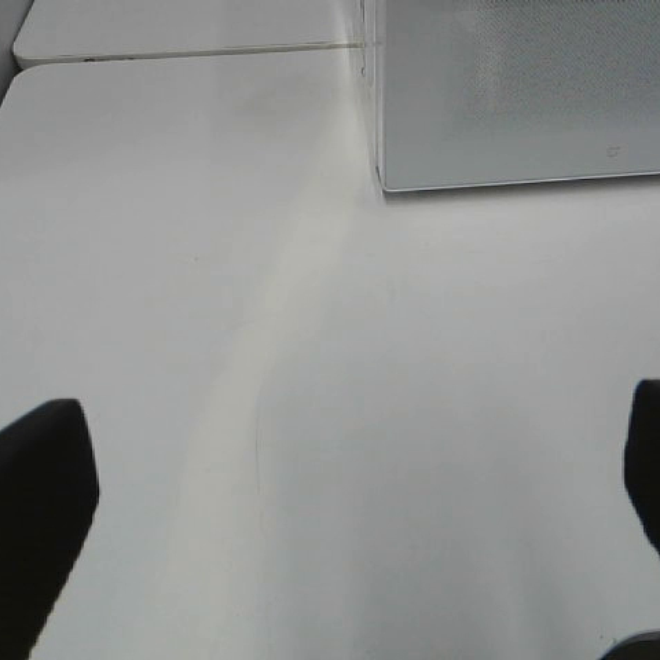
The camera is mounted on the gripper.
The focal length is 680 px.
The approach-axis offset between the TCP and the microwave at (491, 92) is 38.1cm.
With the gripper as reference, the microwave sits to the right.
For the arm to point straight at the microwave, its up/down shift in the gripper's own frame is 4.0cm up.
